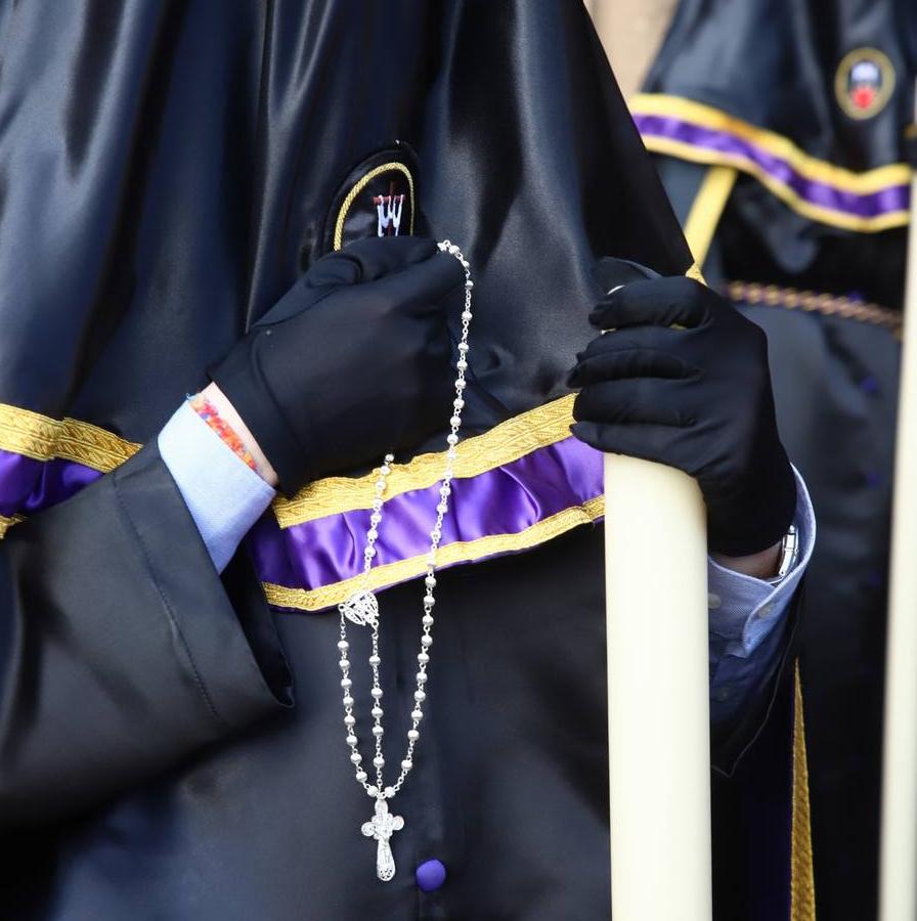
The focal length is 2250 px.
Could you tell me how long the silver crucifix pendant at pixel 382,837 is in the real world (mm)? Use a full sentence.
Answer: The estimated length of the silver crucifix pendant at pixel 382,837 is 41 mm.
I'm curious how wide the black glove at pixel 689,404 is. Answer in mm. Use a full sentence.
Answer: The black glove at pixel 689,404 is roughly 87 mm across.
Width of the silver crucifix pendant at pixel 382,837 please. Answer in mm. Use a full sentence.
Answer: The estimated width of the silver crucifix pendant at pixel 382,837 is 18 mm.
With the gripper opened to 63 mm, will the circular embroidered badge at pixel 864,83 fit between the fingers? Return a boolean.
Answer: true
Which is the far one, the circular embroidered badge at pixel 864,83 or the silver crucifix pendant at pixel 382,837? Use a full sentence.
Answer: Of the circular embroidered badge at pixel 864,83 and the silver crucifix pendant at pixel 382,837, the camera is farther from the circular embroidered badge.
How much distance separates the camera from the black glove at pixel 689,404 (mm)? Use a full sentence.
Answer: The picture puts the black glove at pixel 689,404 at a depth of 1060 mm.
